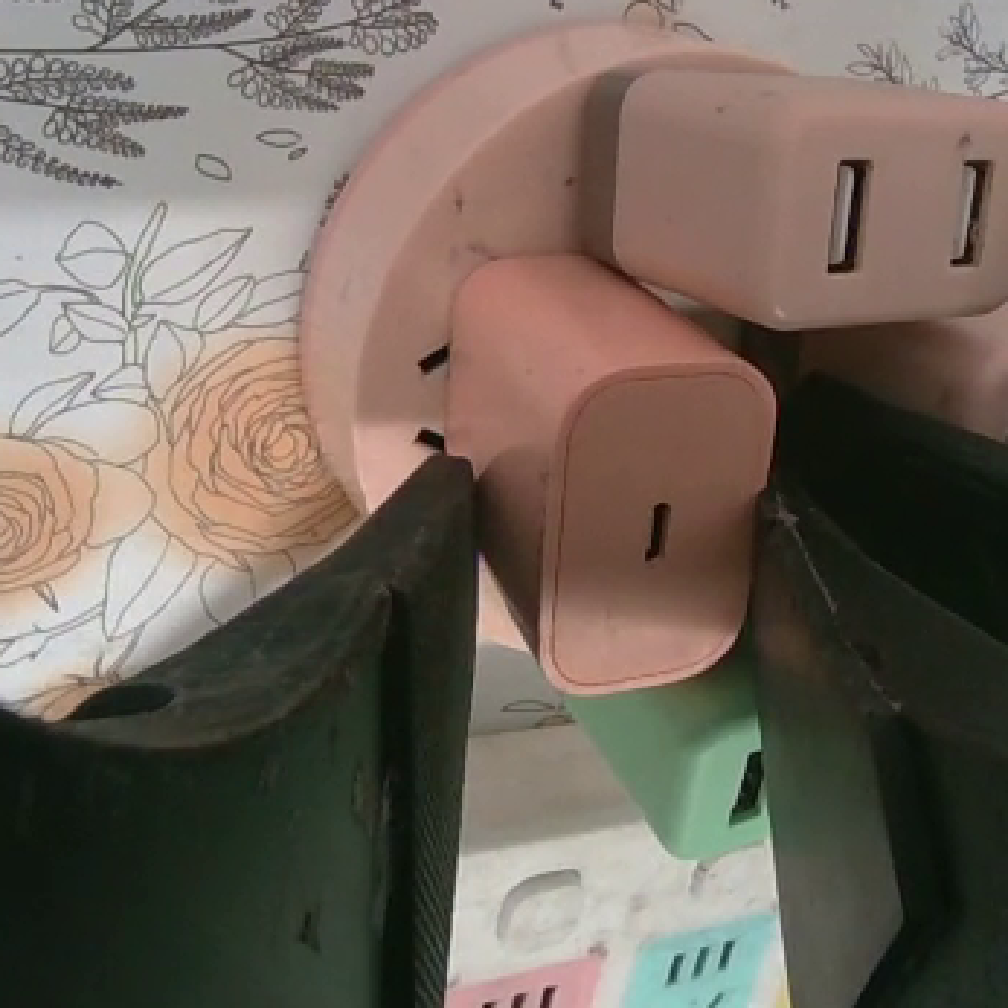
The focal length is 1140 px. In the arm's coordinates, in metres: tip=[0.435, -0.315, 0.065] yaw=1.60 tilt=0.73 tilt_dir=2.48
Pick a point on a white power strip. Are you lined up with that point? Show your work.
White power strip: pixel (617, 936)
Going straight down, the gripper lands at: (611, 485)
Offset right in the image ≈ 0.016 m
Offset up in the image ≈ -0.112 m
Image right, in the arm's axes = (cos(yaw), sin(yaw)) = (cos(1.60), sin(1.60)) = (-0.029, 1.000)
Image up, in the arm's axes = (-sin(yaw), cos(yaw)) = (-1.000, -0.029)
Move = offset right · image right + offset up · image up = 0.016 · (-0.029, 1.000) + (-0.112) · (-1.000, -0.029) = (0.112, 0.019) m
Target = tip + move = (0.435, -0.315) + (0.112, 0.019) = (0.547, -0.296) m
Distance to move = √(0.112² + 0.019²) = 0.114 m
Lined up (within 0.02 m)? 0.114 ≥ 0.02, so no
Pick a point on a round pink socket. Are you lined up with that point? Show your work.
Round pink socket: pixel (469, 181)
Going straight down, the gripper lands at: (611, 485)
Offset right in the image ≈ -0.009 m
Offset up in the image ≈ 0.036 m
Image right, in the arm's axes = (cos(yaw), sin(yaw)) = (cos(1.60), sin(1.60)) = (-0.029, 1.000)
Image up, in the arm's axes = (-sin(yaw), cos(yaw)) = (-1.000, -0.029)
Move = offset right · image right + offset up · image up = -0.009 · (-0.029, 1.000) + 0.036 · (-1.000, -0.029) = (-0.036, -0.010) m
Target = tip + move = (0.435, -0.315) + (-0.036, -0.010) = (0.399, -0.325) m
Distance to move = √((-0.036)² + (-0.010)²) = 0.037 m
Lined up (within 0.02 m)? 0.037 ≥ 0.02, so no
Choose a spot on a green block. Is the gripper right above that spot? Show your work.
Green block: pixel (681, 745)
Going straight down, the gripper lands at: (611, 485)
Offset right in the image ≈ -0.002 m
Offset up in the image ≈ -0.027 m
Image right, in the arm's axes = (cos(yaw), sin(yaw)) = (cos(1.60), sin(1.60)) = (-0.029, 1.000)
Image up, in the arm's axes = (-sin(yaw), cos(yaw)) = (-1.000, -0.029)
Move = offset right · image right + offset up · image up = -0.002 · (-0.029, 1.000) + (-0.027) · (-1.000, -0.029) = (0.027, -0.001) m
Target = tip + move = (0.435, -0.315) + (0.027, -0.001) = (0.462, -0.316) m
Distance to move = √(0.027² + (-0.001)²) = 0.027 m
Lined up (within 0.02 m)? 0.027 ≥ 0.02, so no
